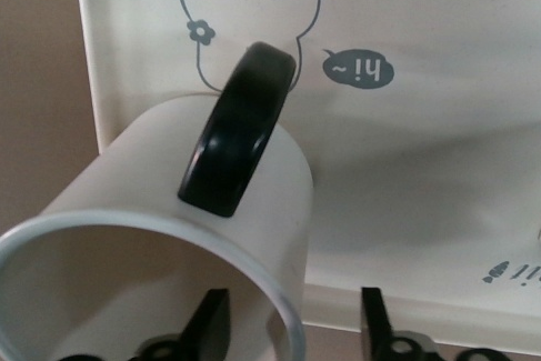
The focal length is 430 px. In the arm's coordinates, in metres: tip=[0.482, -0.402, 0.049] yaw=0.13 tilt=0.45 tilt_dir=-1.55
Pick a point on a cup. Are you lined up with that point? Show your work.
Cup: pixel (110, 271)
Spot straight below the gripper: (295, 310)
Offset right in the picture ≈ -0.075 m
Offset up in the picture ≈ 0.008 m
Picture right, in the arm's axes = (cos(yaw), sin(yaw)) = (cos(0.13), sin(0.13)) = (0.992, 0.130)
Picture up, in the arm's axes = (-sin(yaw), cos(yaw)) = (-0.130, 0.992)
Move = offset right · picture right + offset up · picture up = -0.075 · (0.992, 0.130) + 0.008 · (-0.130, 0.992) = (-0.075, -0.002) m
Target = tip + move = (0.482, -0.402) + (-0.075, -0.002) = (0.407, -0.404) m
Length of the move = √((-0.075)² + (-0.002)²) = 0.075 m
Lined up (within 0.02 m)? 0.075 ≥ 0.02, so no
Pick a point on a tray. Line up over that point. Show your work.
Tray: pixel (460, 18)
Spot straight below the gripper: (295, 310)
Offset right in the picture ≈ 0.061 m
Offset up in the picture ≈ 0.096 m
Picture right, in the arm's axes = (cos(yaw), sin(yaw)) = (cos(0.13), sin(0.13)) = (0.992, 0.130)
Picture up, in the arm's axes = (-sin(yaw), cos(yaw)) = (-0.130, 0.992)
Move = offset right · picture right + offset up · picture up = 0.061 · (0.992, 0.130) + 0.096 · (-0.130, 0.992) = (0.048, 0.103) m
Target = tip + move = (0.482, -0.402) + (0.048, 0.103) = (0.530, -0.299) m
Length of the move = √(0.048² + 0.103²) = 0.114 m
Lined up before moving (within 0.02 m)? 0.114 ≥ 0.02, so no
